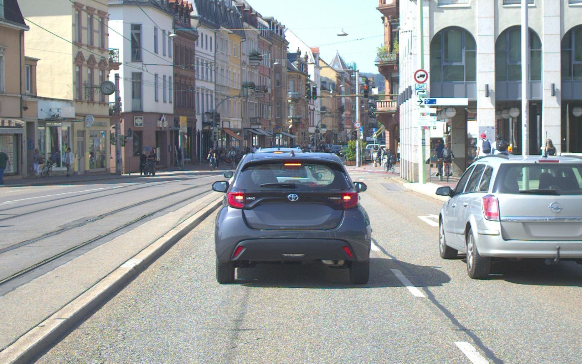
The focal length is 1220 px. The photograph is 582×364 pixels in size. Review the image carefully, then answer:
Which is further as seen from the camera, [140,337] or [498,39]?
[498,39]

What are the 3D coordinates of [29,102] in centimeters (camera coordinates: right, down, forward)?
(-1420, -427, 6622)

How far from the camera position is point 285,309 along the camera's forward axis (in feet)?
38.6

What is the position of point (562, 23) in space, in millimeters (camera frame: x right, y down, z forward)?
(11832, -6875, 53186)

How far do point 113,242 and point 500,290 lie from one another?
761cm

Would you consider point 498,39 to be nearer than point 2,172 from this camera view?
Yes

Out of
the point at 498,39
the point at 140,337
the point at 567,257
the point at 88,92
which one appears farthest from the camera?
the point at 88,92

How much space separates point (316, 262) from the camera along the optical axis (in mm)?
13519

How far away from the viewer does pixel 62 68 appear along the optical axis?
7567cm

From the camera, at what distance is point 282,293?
13.0m

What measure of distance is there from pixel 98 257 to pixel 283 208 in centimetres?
411

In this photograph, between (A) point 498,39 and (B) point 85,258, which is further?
(A) point 498,39

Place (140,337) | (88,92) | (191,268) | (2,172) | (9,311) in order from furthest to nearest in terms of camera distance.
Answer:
(88,92), (2,172), (191,268), (9,311), (140,337)

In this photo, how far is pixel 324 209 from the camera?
13.3 metres

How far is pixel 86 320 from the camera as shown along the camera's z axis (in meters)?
10.5

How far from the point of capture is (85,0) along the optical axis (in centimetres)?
7585

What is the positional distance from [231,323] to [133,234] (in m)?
10.4

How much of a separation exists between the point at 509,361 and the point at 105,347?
10.1 ft

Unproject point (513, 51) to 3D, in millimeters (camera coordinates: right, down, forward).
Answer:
(9850, -5735, 53906)

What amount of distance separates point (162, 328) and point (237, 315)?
39.8 inches

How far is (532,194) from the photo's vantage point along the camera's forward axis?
1331 cm

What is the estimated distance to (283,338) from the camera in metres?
9.84

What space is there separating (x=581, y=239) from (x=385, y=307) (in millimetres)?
2579
